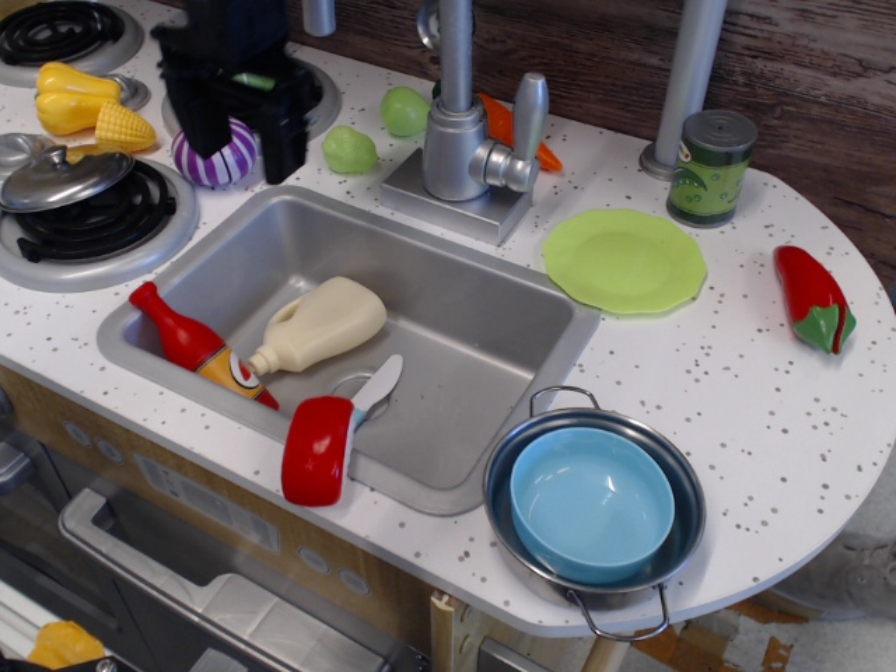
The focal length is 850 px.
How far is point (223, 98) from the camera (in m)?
0.45
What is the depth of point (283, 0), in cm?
43.7
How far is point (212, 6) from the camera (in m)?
0.41
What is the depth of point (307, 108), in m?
0.43
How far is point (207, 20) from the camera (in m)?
0.41
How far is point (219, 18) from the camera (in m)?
0.41
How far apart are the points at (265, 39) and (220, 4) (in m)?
0.04
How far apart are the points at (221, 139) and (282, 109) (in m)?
0.08
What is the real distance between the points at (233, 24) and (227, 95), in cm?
4.7
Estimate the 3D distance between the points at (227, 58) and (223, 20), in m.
0.02
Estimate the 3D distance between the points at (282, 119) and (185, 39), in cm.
7.1
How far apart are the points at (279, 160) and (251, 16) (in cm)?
7.2
